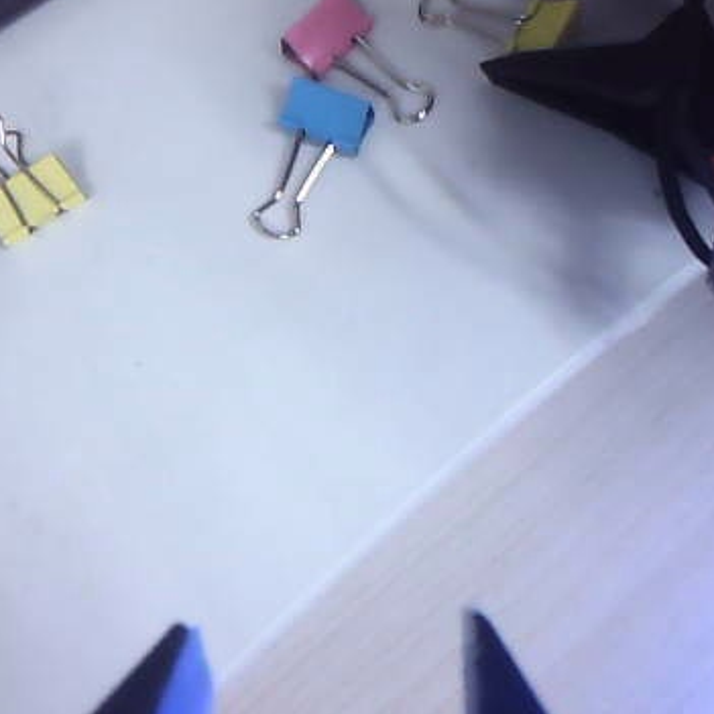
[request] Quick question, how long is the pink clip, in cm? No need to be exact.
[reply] 3cm
